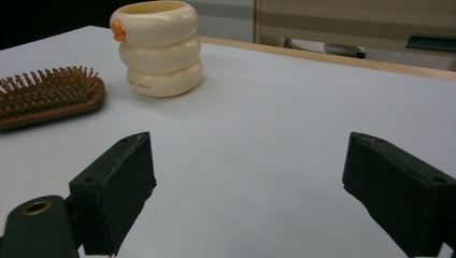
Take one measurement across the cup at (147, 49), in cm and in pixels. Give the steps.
True size ≈ 9.6 cm
Opposite edges: (119, 52), (200, 45)
Apparent size = √((200 − 119)² + (52 − 45)²) = 81 px
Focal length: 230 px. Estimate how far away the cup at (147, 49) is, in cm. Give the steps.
Distance from the camera = focal length × true size / apparent size = 230 × 9.6 / 81 = 27.3 cm
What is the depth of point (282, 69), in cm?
35.6
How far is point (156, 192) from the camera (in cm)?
18.3
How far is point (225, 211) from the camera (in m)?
0.168
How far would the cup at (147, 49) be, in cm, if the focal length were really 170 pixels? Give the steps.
Distance from the camera = focal length × true size / apparent size = 170 × 9.6 / 81 = 20.1 cm
